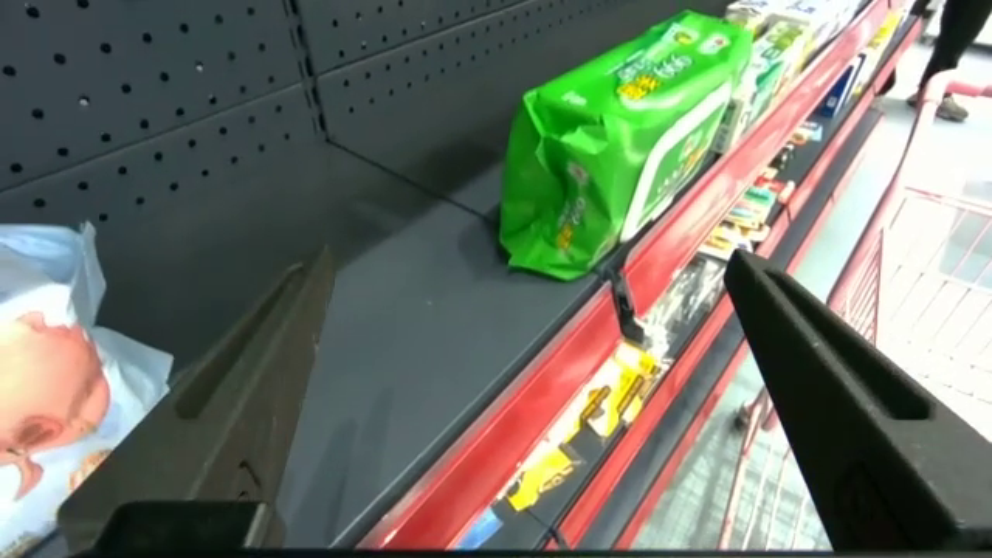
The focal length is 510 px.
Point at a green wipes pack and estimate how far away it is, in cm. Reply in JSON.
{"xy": [630, 132], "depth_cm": 24.9}
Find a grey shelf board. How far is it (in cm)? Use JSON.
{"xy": [419, 324], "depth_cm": 30.0}
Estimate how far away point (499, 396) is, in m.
0.259
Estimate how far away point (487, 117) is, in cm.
49.4
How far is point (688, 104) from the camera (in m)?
0.284
